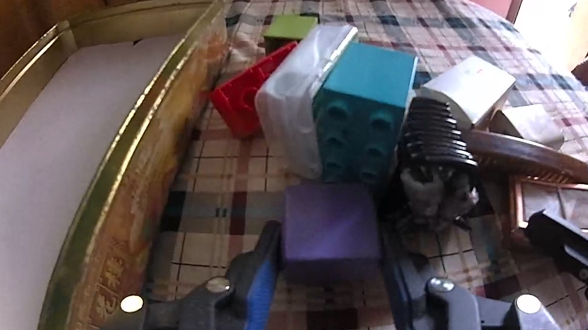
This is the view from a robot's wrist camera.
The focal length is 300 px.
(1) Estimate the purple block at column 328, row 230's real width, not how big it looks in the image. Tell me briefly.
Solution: Roughly 3.7 cm.
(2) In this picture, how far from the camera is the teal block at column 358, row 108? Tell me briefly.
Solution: Approximately 10.7 cm.
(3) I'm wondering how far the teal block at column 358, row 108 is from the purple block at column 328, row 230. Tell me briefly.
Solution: About 4.7 cm.
